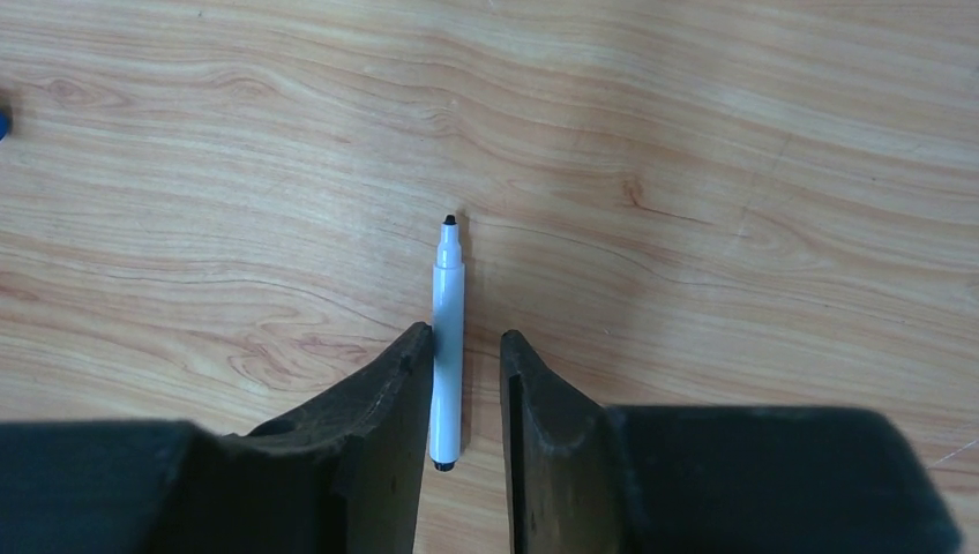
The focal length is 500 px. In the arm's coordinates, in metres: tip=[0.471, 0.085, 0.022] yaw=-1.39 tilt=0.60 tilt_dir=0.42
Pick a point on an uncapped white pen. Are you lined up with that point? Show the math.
Uncapped white pen: at (448, 335)
Going straight down, the gripper lands at: (464, 334)
Offset right in the picture: about -0.004 m
Offset up in the picture: about 0.001 m
Picture right, in the arm's axes = (cos(yaw), sin(yaw)) = (cos(-1.39), sin(-1.39)) = (0.180, -0.984)
Picture up, in the arm's axes = (-sin(yaw), cos(yaw)) = (0.984, 0.180)
Move = offset right * picture right + offset up * picture up = -0.004 * (0.180, -0.984) + 0.001 * (0.984, 0.180) = (0.000, 0.004) m
New position = tip + move = (0.471, 0.085) + (0.000, 0.004) = (0.471, 0.089) m
Length of the move = sqrt(0.000^2 + 0.004^2) = 0.004 m
Lined up (within 0.02 m)? 0.004 < 0.02, so yes
